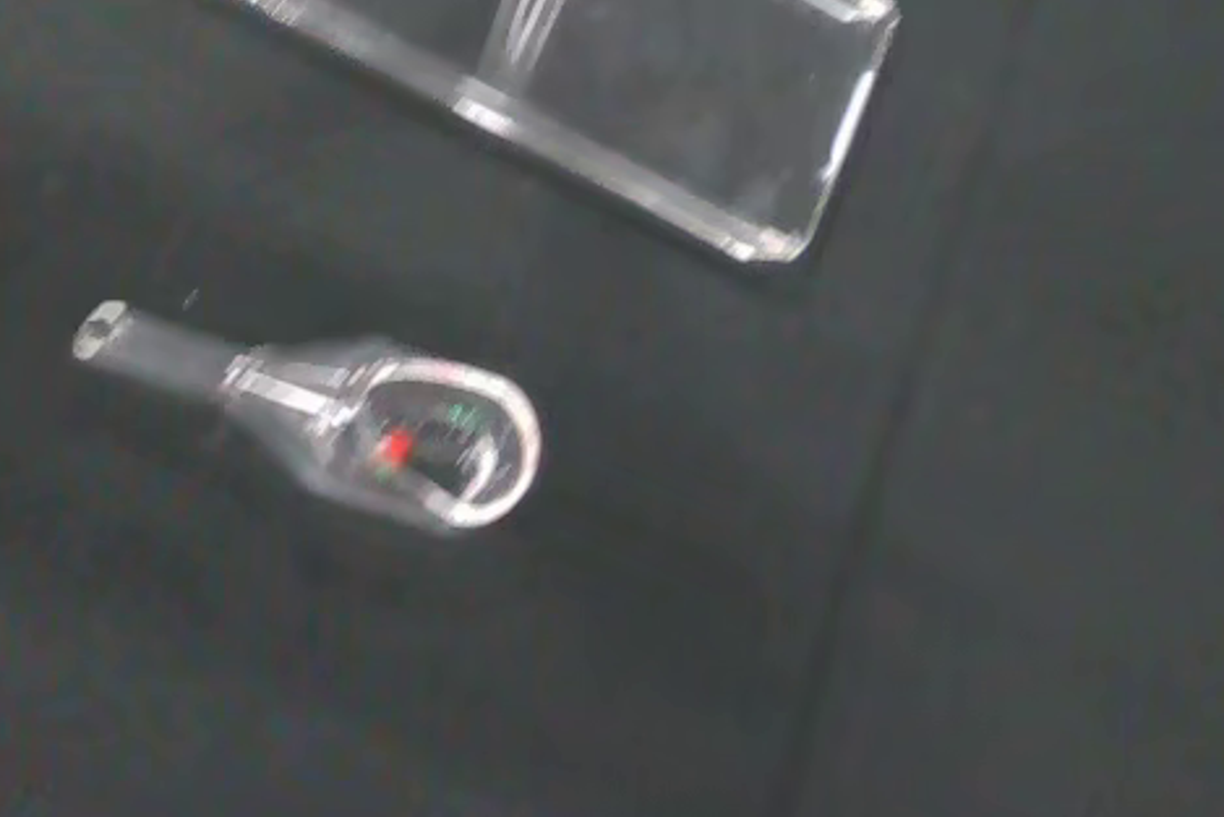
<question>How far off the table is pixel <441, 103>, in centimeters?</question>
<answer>0.0</answer>
